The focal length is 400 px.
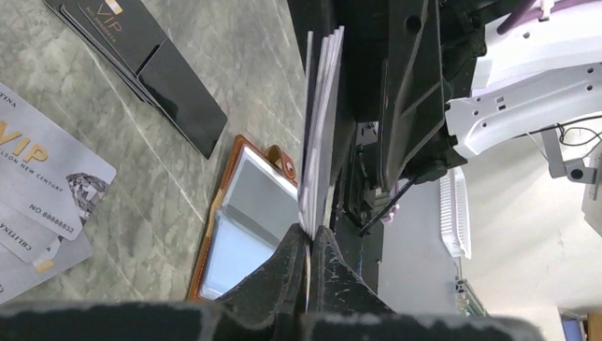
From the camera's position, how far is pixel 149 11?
1.065 ft

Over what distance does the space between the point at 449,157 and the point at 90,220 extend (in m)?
0.398

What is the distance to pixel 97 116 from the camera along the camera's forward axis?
27.2 centimetres

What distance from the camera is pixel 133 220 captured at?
0.889 feet

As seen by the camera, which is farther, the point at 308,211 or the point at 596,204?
the point at 596,204

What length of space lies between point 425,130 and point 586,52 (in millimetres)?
213

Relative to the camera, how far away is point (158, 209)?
28.9 cm

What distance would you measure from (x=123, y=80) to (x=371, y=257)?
14.90 inches

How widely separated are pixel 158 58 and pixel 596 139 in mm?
880

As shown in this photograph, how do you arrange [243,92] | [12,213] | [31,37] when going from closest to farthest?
[12,213] → [31,37] → [243,92]

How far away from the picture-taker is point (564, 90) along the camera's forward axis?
40.8 centimetres

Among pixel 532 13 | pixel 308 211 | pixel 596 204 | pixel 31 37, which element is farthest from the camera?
pixel 596 204

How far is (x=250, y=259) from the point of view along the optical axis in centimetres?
33.4

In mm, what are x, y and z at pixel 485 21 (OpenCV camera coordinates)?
(140, -113, 298)

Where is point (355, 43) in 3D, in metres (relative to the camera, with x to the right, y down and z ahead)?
(0.028, -0.065, 0.207)

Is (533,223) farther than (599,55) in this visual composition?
Yes

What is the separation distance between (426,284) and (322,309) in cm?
69.6

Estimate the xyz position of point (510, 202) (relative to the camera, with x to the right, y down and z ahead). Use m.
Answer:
(0.728, 0.110, 1.341)

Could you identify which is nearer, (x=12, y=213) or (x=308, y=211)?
(x=308, y=211)

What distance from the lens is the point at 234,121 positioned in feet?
1.263

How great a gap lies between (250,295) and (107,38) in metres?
0.262

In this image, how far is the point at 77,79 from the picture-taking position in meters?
0.267

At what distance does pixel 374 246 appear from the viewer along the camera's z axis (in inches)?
22.05
